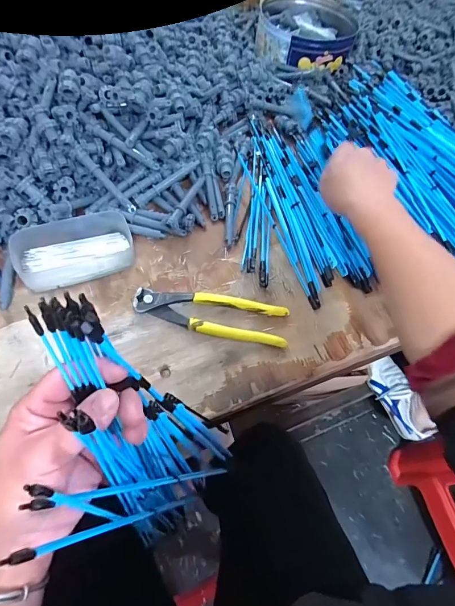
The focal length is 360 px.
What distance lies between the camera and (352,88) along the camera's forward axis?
54.2 centimetres

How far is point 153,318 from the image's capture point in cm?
39.4

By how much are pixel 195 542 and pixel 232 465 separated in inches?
24.61

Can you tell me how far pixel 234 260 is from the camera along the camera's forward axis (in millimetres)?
443

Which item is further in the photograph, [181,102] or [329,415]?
[329,415]

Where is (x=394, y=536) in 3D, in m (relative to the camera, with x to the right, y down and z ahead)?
(0.453, 0.634, 1.004)

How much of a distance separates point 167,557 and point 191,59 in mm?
1090

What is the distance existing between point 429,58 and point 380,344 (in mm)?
686

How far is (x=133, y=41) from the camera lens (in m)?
0.513

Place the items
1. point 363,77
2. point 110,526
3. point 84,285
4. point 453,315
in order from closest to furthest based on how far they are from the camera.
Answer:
point 110,526 → point 453,315 → point 84,285 → point 363,77

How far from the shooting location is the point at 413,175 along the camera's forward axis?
1.537 ft

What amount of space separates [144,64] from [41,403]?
502 mm

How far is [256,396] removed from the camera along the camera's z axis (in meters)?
0.363

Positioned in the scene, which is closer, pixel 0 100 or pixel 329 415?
pixel 0 100

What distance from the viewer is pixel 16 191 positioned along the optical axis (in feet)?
1.338

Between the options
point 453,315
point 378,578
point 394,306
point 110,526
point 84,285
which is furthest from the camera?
point 378,578

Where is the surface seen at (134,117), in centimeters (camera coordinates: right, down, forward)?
(-12.8, -25.5, 49.4)

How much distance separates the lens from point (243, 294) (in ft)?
1.381

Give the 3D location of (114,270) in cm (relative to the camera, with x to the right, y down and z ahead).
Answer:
(-12.8, -3.7, 41.3)

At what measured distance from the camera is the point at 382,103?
51.5 centimetres

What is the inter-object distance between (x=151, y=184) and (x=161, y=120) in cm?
9.7

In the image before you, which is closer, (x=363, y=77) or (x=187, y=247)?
(x=187, y=247)

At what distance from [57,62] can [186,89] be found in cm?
17.0
